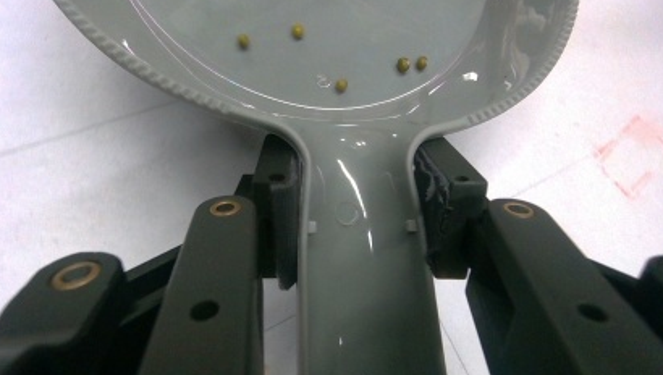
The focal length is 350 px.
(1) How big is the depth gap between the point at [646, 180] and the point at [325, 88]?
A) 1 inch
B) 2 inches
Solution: B) 2 inches
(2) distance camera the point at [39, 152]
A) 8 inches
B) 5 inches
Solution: B) 5 inches
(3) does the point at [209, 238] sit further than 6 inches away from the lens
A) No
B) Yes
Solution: A) No
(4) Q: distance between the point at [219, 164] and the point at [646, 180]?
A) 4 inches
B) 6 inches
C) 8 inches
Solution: C) 8 inches
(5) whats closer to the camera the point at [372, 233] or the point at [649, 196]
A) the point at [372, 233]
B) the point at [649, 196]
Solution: A) the point at [372, 233]
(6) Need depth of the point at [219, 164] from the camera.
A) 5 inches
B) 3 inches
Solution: A) 5 inches
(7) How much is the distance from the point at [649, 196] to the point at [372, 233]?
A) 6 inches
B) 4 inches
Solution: A) 6 inches
